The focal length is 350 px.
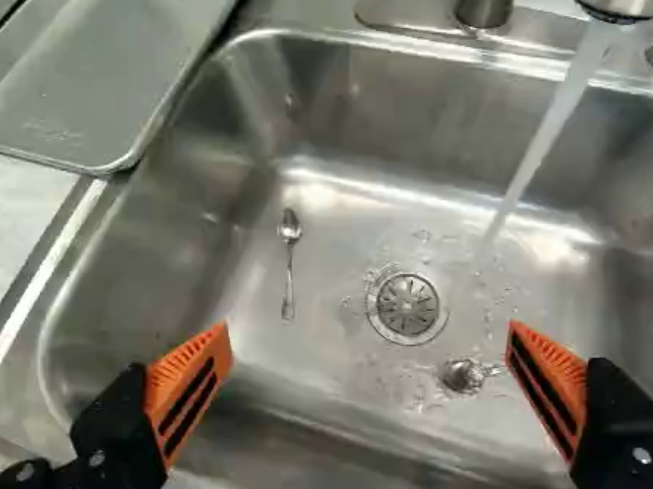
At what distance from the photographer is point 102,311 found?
332 mm

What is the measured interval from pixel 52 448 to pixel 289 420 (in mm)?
247

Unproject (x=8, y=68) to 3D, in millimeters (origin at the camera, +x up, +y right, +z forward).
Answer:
(187, -337, 407)

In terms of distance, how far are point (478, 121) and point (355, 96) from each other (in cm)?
14.7

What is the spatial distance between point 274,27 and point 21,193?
11.61 inches

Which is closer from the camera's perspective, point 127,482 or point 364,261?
point 127,482

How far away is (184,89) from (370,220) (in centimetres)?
27.6

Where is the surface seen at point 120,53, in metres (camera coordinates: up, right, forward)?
(0.203, -0.218, 0.401)

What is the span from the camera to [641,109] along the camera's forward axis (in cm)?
31.1

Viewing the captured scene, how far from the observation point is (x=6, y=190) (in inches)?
13.82

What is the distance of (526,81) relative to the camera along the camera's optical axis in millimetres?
337

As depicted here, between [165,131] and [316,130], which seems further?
[316,130]

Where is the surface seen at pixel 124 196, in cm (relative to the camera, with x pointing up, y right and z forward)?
(4.2, -17.9, 33.8)

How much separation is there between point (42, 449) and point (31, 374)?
0.055 m

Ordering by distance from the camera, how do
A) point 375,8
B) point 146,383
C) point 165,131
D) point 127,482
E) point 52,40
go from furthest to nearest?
point 52,40
point 375,8
point 165,131
point 146,383
point 127,482

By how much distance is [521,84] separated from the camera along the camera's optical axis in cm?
34.1

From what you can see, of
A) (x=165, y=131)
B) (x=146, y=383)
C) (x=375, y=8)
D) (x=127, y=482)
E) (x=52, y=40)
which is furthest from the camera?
(x=52, y=40)

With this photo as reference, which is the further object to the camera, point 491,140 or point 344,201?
point 344,201

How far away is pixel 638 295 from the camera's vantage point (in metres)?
0.359

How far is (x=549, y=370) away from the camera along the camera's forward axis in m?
0.128

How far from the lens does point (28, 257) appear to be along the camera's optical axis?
12.56 inches

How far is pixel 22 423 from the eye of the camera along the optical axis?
0.268 m

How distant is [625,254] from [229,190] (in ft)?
1.634
